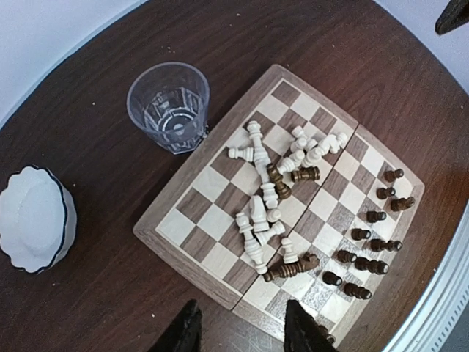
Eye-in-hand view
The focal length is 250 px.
Comparing distances from the fingertips to the board near x=187, y=226 and to the white scalloped bowl near x=38, y=214, the shorter one belongs to the board.
